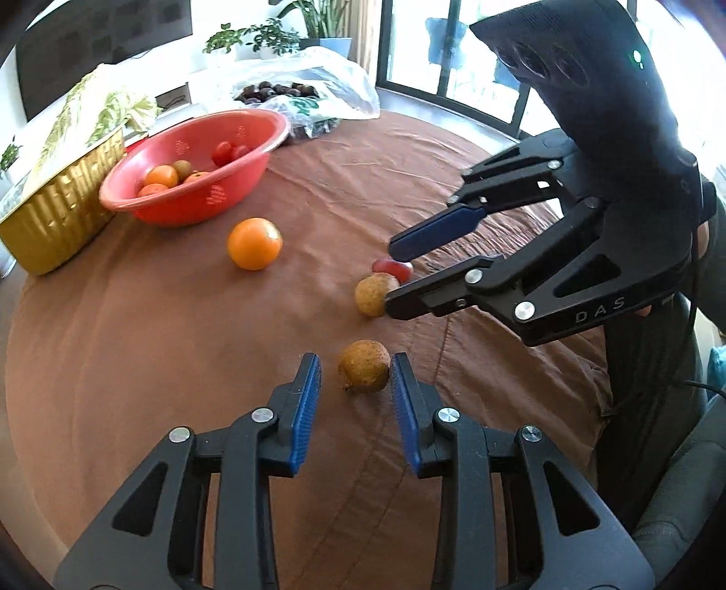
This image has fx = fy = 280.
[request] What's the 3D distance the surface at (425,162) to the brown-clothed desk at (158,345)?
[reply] 0.314 m.
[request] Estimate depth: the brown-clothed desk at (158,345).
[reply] 0.144 m.
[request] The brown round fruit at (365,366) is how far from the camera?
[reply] 0.113 m.
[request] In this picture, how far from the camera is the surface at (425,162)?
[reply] 0.293 m.
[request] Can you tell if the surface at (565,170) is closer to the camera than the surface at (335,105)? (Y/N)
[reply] Y.
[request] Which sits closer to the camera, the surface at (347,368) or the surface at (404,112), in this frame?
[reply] The surface at (347,368).
